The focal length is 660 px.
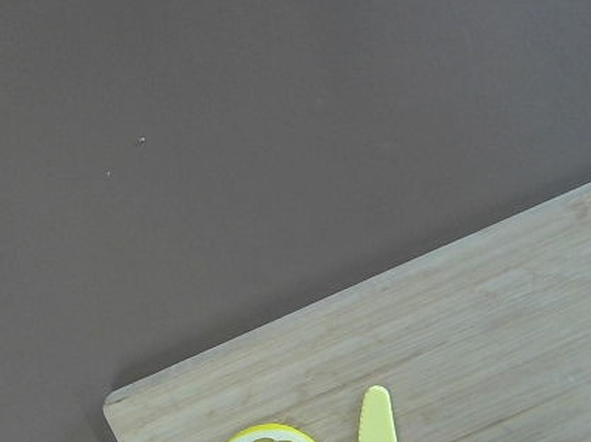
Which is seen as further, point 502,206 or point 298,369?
point 502,206

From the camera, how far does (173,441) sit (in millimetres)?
296

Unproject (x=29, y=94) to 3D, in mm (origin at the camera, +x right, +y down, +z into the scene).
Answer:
(-120, -57, 296)

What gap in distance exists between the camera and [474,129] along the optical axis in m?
0.319

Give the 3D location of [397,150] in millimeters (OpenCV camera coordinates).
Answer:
(48, -33, 316)

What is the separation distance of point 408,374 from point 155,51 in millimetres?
188

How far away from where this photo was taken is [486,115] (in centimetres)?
31.9

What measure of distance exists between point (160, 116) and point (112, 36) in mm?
41

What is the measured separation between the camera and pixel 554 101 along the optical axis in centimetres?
32.2

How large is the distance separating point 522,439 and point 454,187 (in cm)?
12.4

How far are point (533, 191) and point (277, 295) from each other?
0.132m

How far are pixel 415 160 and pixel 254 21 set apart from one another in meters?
0.098

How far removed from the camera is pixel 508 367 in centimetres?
31.1

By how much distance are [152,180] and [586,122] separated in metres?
0.207

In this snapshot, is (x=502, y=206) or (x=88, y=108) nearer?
(x=88, y=108)

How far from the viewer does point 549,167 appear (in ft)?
1.061

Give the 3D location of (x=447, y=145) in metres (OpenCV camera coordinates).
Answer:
(0.071, -0.035, 0.318)

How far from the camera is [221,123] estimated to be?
306mm

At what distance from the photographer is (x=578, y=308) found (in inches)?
12.32

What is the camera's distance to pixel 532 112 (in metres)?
0.321
